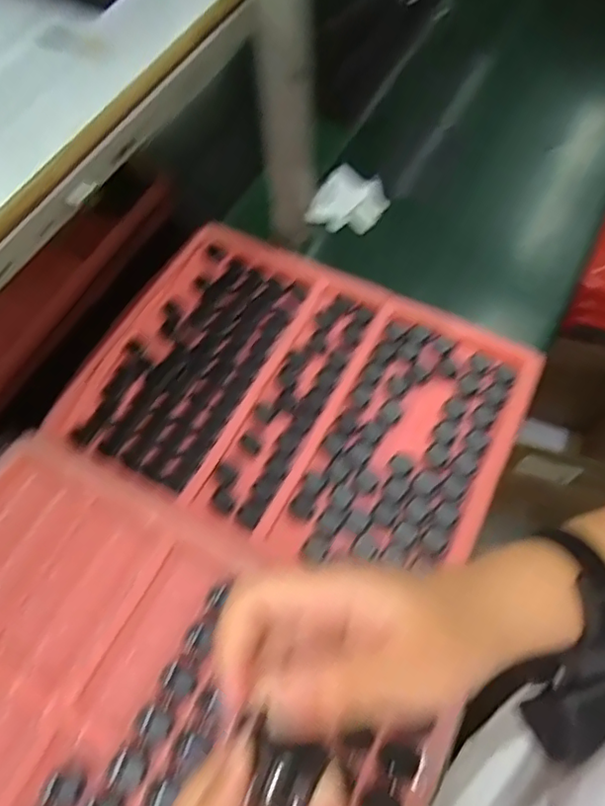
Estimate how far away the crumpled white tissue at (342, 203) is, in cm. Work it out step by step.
Endpoints: (318, 189), (381, 216)
Physical span ≈ 10.3 cm
Span in pixels = √((381 - 318)² + (216 - 189)²) = 69 px
Focal length ≈ 570 px
Depth = focal length × physical span / span in pixels = 570 × 10.3 / 69 = 85.1 cm
